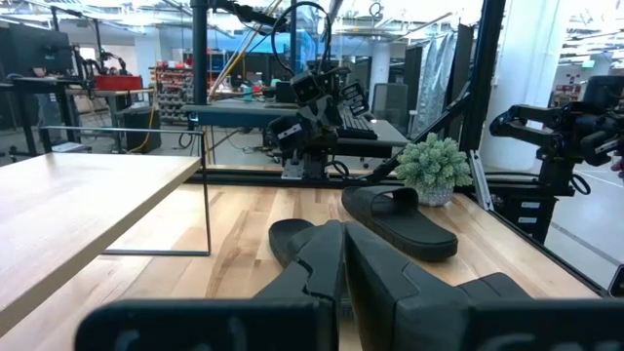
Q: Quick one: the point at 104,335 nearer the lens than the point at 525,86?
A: yes
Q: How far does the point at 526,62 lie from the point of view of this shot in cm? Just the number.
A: 314.3
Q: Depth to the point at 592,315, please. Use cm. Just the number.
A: 3.5
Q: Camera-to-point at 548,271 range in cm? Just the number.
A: 46.4
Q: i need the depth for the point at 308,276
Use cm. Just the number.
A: 6.6
